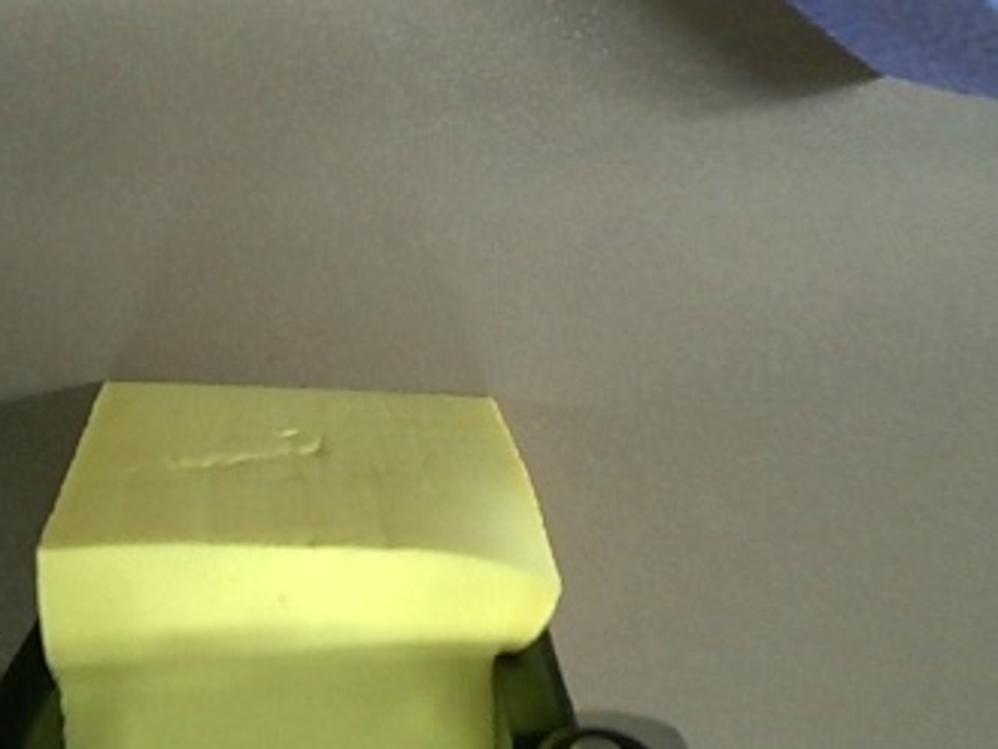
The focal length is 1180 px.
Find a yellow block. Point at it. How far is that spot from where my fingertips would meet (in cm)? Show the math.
Where the fingertips would meet: pixel (290, 650), depth ~ 16.4 cm
Yellow block: pixel (289, 574), depth ~ 13.3 cm
Ahead = object depth - fingertip depth = 13.3 - 16.4 = -3.1 cm
Right of the fingertips ~ 0.2 cm
Down from the fingertips ~ -2.0 cm
Straight-line distance = sqrt(ahead**2 + right**2 + down**2) = sqrt((-3.1)**2 + 0.2**2 + (-2.0)**2) = 3.7 cm
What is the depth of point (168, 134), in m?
0.18
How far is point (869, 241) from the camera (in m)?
0.19
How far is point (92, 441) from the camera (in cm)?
16.1
